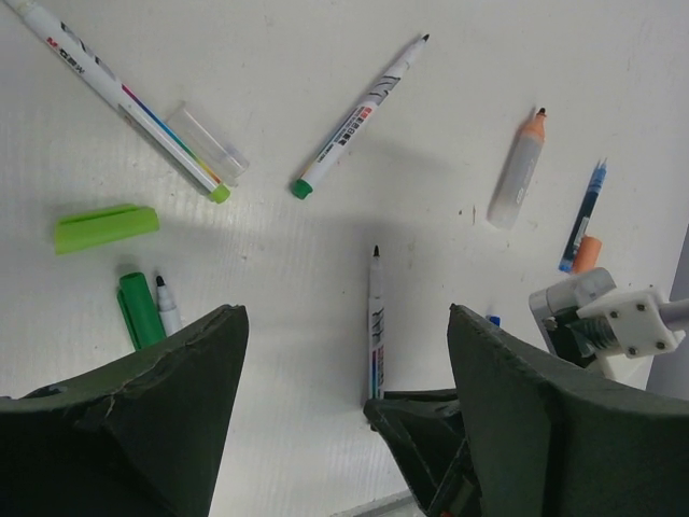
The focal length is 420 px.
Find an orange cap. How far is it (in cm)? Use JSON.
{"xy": [589, 250], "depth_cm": 41.9}
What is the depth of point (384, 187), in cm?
27.4
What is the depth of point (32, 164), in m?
0.167
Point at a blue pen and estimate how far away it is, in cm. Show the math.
Location: (601, 169)
Edges: (564, 270), (604, 162)
Size in the image = √((604 − 564)² + (270 − 162)²) = 115 px
Actual size ≈ 11.9 cm
Distance from the camera = focal length × actual size / size in the image = 420 × 11.9 / 115 = 43.5 cm
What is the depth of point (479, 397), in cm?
11.1
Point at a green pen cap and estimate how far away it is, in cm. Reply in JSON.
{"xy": [80, 232], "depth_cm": 17.5}
